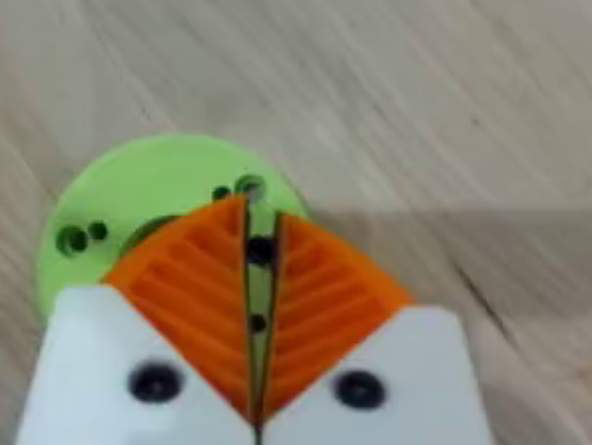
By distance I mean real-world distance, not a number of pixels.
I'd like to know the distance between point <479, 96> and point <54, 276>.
0.150 meters
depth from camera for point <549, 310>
0.244 meters
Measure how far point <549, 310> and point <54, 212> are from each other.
0.161 meters
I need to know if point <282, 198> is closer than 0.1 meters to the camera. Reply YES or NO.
NO
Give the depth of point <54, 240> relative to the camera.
0.222 meters
